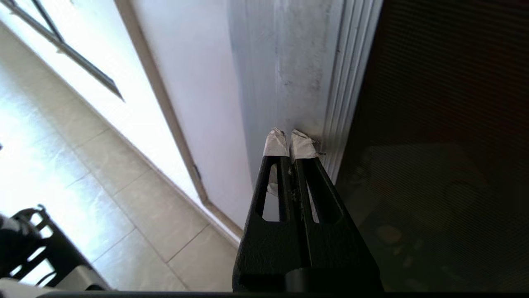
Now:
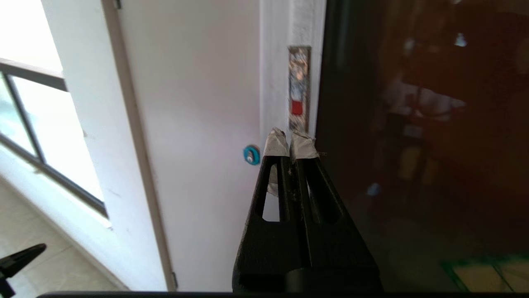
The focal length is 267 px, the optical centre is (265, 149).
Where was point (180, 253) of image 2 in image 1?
[196, 147]
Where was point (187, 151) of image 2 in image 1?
[177, 18]
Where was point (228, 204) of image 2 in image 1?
[235, 96]
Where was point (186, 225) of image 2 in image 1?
[195, 118]
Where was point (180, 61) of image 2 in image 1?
out of view
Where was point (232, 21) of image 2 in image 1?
out of view
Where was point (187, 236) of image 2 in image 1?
[198, 131]
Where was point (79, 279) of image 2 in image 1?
[119, 158]
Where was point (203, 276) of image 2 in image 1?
[219, 173]
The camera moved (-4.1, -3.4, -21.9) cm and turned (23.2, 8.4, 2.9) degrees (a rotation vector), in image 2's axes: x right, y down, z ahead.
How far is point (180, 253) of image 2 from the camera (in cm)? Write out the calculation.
Match in image 1: (196, 147)
Lens distortion: small
With the camera's turn undone = (196, 147) rotated by (-23.2, -8.4, -2.9) degrees = (146, 270)
Shift in x = 146 - 180 = -34 px
Pixels from centre = 146 - 265 = -119 px
Depth = (focal length * move right - pixels from centre * move ahead) / shift = (267 * (-4.1) - (-119) * (-21.9)) / (-34) = (-1094.7 - 2606.1) / (-34) = -3700.8 / (-34) = 108.8 cm
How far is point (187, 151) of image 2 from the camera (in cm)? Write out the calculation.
Match in image 1: (177, 18)
Lens distortion: small
With the camera's turn undone = (177, 18) rotated by (-23.2, -8.4, -2.9) degrees = (139, 137)
Shift in x = 139 - 187 = -48 px
Pixels from centre = 139 - 265 = -126 px
Depth = (focal length * move right - pixels from centre * move ahead) / shift = (267 * (-4.1) - (-126) * (-21.9)) / (-48) = (-1094.7 - 2759.4) / (-48) = -3854.1 / (-48) = 80.3 cm
